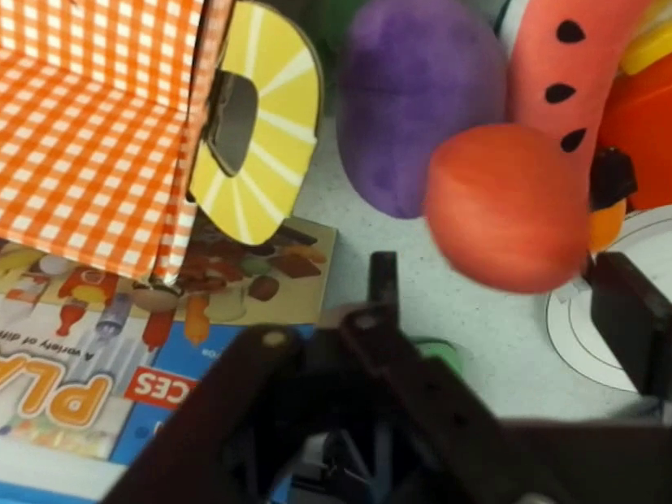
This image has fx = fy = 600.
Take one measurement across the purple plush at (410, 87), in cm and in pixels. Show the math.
Actual size ≈ 7.1 cm
Endpoints: (343, 165), (476, 12)
Size in pixels = sqrt((476 - 343)^2 + (165 - 12)^2) = 203 px
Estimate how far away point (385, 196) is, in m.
0.21
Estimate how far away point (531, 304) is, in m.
0.37
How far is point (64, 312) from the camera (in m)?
0.24
